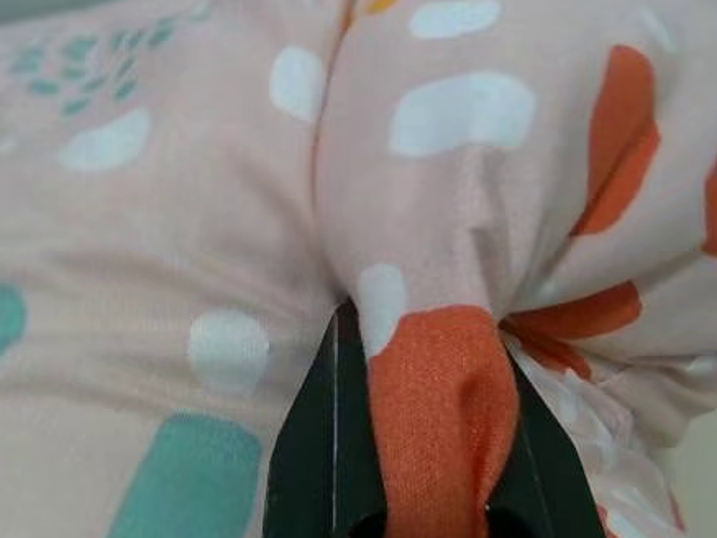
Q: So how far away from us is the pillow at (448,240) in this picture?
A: About 81 mm.
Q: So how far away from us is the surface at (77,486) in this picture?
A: About 89 mm.
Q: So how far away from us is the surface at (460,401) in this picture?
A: About 71 mm.
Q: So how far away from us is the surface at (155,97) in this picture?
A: About 122 mm.
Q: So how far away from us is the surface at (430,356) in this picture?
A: About 73 mm.
